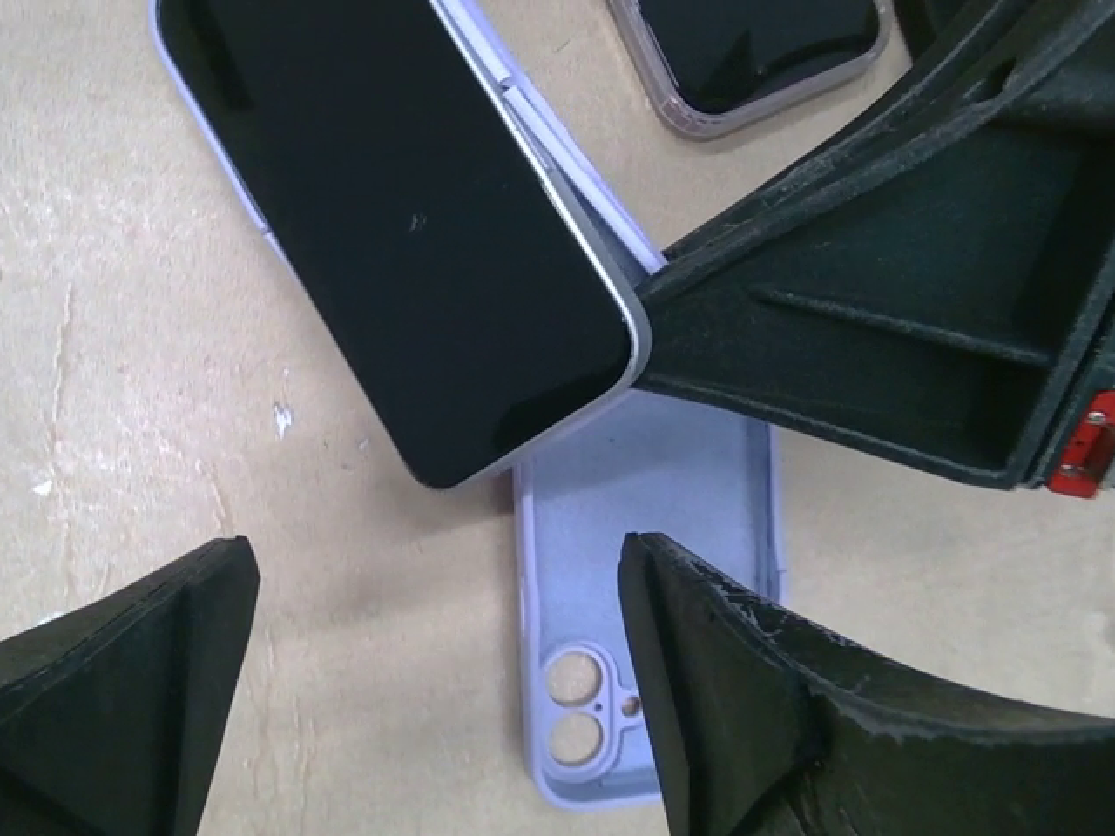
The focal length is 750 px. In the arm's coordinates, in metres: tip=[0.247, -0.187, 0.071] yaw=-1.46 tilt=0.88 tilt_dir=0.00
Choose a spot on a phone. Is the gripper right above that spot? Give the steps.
Phone: pixel (466, 274)
Where the gripper would land: (422, 524)
Offset right in the picture ≈ 0.004 m
Offset up in the picture ≈ 0.056 m
Picture right, in the arm's axes = (cos(yaw), sin(yaw)) = (cos(-1.46), sin(-1.46)) = (0.111, -0.994)
Picture up, in the arm's axes = (-sin(yaw), cos(yaw)) = (0.994, 0.111)
Move = offset right × picture right + offset up × picture up = 0.004 × (0.111, -0.994) + 0.056 × (0.994, 0.111) = (0.056, 0.002) m
Target = tip + move = (0.247, -0.187) + (0.056, 0.002) = (0.303, -0.185) m
Length of the move = √(0.056² + 0.002²) = 0.056 m
Lined up (within 0.02 m)? 0.056 ≥ 0.02, so no
